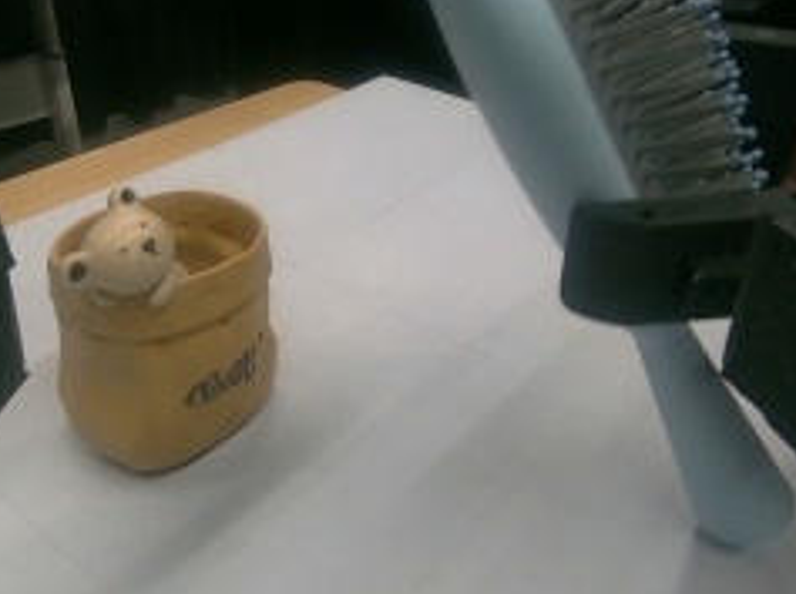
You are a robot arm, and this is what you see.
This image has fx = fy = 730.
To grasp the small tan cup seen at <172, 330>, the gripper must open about 0.073 meters.
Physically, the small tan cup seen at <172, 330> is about 0.105 meters in length.
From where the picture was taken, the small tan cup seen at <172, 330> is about 0.239 meters away.
